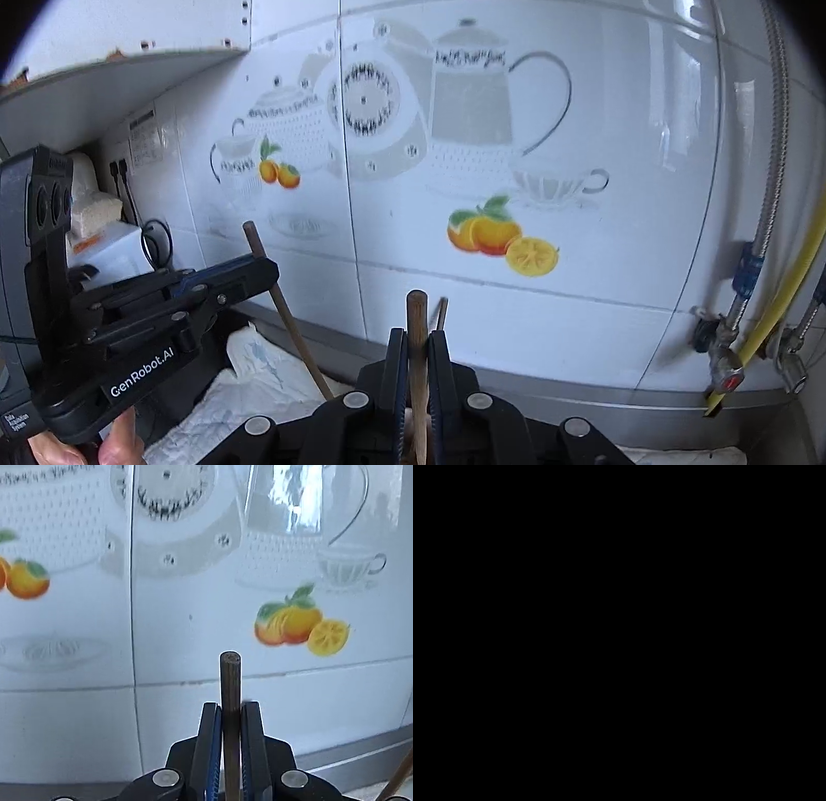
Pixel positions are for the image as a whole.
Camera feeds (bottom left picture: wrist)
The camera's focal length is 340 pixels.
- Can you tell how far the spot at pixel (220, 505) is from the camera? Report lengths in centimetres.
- Its depth is about 23.2 centimetres.
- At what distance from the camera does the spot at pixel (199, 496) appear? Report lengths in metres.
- I'd say 0.227 metres.
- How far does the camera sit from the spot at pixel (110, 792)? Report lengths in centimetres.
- 29.1 centimetres.
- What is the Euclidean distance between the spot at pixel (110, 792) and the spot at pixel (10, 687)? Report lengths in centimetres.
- My estimate is 13.5 centimetres.
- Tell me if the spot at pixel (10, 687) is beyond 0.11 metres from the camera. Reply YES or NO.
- YES.
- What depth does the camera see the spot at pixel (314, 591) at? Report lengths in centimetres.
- It's about 27.7 centimetres away.
